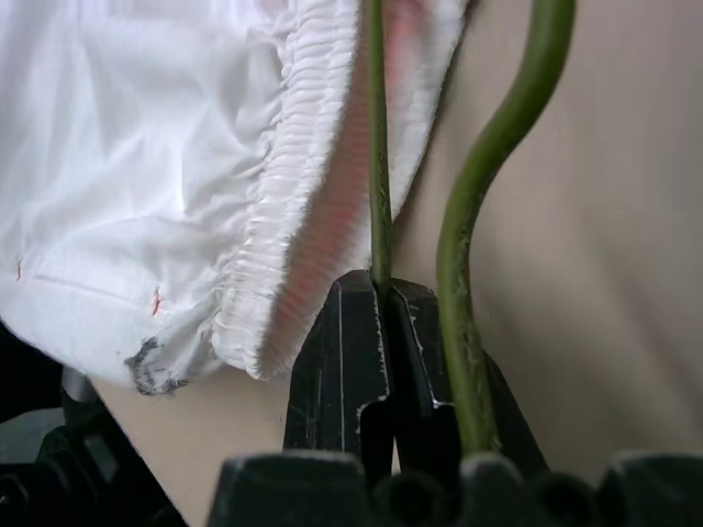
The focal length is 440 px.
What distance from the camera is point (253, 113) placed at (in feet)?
0.377

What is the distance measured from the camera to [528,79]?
0.052 m

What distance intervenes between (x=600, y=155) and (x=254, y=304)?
0.085 meters

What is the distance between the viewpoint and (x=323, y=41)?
0.103 meters

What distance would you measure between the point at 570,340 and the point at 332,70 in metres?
0.083

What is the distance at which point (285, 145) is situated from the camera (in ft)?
0.349

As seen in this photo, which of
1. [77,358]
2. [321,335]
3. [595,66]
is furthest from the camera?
[77,358]

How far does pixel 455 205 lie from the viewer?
0.056 m

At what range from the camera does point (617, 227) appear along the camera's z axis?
92mm

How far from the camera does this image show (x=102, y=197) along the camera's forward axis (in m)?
0.177

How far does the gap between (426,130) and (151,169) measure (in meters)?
0.097

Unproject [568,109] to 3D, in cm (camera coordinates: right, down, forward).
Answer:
(5.0, -3.4, 9.7)

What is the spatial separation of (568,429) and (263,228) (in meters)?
0.084

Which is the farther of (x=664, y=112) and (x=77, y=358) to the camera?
(x=77, y=358)

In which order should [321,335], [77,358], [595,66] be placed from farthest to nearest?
[77,358] > [595,66] > [321,335]

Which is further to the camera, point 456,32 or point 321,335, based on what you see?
point 456,32

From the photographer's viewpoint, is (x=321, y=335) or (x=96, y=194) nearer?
(x=321, y=335)

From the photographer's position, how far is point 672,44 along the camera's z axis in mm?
88

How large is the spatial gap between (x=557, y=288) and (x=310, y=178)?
62mm

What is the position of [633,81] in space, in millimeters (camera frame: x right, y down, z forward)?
(61, -38, 91)

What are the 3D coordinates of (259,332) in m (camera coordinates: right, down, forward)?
(-0.021, 0.017, 0.104)

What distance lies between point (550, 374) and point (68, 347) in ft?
0.561

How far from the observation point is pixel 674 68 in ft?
0.288
